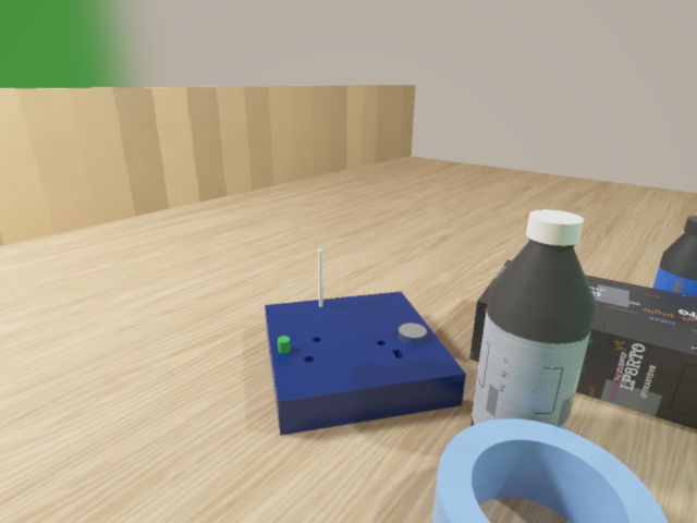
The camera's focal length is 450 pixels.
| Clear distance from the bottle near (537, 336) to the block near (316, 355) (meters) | 0.015 meters |
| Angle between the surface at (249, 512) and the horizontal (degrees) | 0° |
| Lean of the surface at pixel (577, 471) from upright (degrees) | 0° |
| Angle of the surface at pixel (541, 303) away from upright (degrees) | 29° |
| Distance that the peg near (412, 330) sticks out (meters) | 0.007 meters |
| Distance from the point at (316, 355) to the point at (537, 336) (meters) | 0.181 meters |
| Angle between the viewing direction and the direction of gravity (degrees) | 68° |
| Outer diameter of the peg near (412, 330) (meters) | 0.025 meters |
